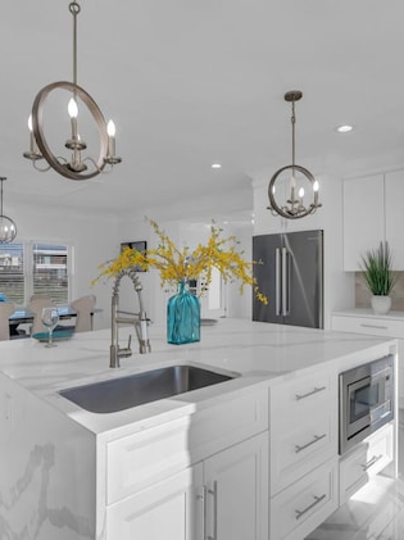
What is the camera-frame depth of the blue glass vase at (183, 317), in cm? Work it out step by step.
Opposite edges: (182, 281), (182, 344)
Actual span parallel to the image plane ≈ 34.1 cm
Span in pixels = 344 - 281 = 63 px
Focal length ≈ 410 px
Depth = focal length * actual span / span in pixels = 410 * 34.1 / 63 = 221.9 cm
